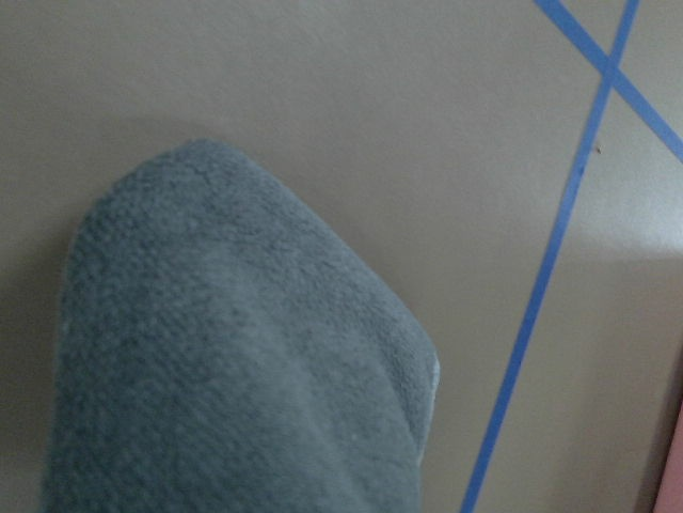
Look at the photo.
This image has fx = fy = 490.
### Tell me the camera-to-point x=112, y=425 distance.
10.6 centimeters

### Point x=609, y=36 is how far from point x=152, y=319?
25.6 centimeters

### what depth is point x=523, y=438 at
26.0 centimeters

